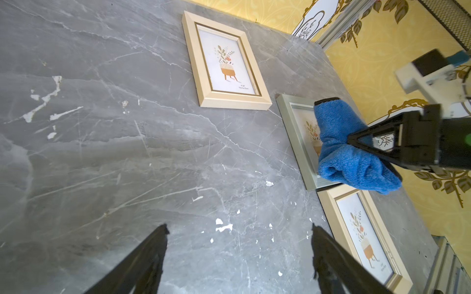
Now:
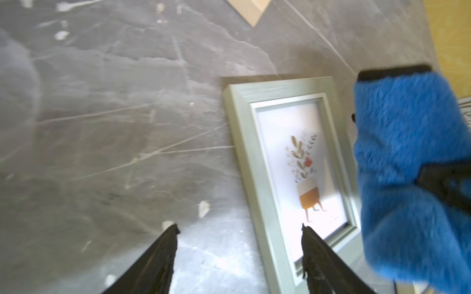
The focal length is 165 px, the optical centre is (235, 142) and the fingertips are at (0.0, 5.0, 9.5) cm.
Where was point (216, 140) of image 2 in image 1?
[172, 188]
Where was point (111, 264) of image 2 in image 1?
out of view
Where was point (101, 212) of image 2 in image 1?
[75, 262]
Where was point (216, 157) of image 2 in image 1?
[172, 201]
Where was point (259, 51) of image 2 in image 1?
[202, 117]
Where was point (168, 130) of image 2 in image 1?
[132, 187]
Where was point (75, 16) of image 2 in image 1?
[62, 121]
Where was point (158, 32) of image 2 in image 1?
[123, 120]
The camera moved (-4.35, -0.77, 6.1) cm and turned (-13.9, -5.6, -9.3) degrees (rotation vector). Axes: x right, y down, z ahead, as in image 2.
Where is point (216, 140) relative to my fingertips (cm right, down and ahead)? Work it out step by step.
Same point in image 1: (172, 188)
Lens distortion: small
Corrected for the turn = (172, 188) rotated by (13.9, 5.6, 9.3) degrees = (188, 137)
Shift in x = 188 - 216 = -28 px
Pixels from centre = 188 - 235 = -47 px
Depth = (focal length * move right - pixels from centre * move ahead) / shift = (165 * (-4.35) - (-47) * 6.1) / (-28) = (-717.75 - (-286.7)) / (-28) = -431.05 / (-28) = 15.4 cm
Right of the camera = (x - centre x) * depth / focal length = (216 - 235) * 15.4 / 165 = -1.8 cm
Down from the camera = (y - centre y) * depth / focal length = (140 - 142) * 15.4 / 165 = -0.2 cm
Offset = (right, down, depth) - fingertips = (-1.8, -0.2, 15.4) - (0.0, 5.0, 9.5) = (-1.8, -5.2, 5.9) cm
Is that point where the fingertips would close? no
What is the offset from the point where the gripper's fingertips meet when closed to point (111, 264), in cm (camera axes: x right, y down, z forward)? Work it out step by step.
Same point in image 1: out of view, so can't triangulate
Estimated depth ≈ 11.1 cm
Right of the camera ≈ -8.4 cm
Down from the camera ≈ 7.7 cm
Offset = (right, down, depth) - fingertips = (-8.4, 7.7, 11.1) - (0.0, 5.0, 9.5) = (-8.4, 2.7, 1.6) cm
Is that point where the fingertips would close? no
